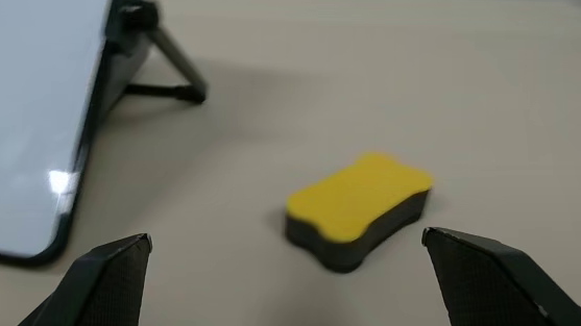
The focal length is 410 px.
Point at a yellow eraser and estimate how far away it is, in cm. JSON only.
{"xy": [347, 212], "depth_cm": 17.1}
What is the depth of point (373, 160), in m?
0.196
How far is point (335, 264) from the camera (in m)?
0.168
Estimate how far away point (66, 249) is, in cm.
17.4
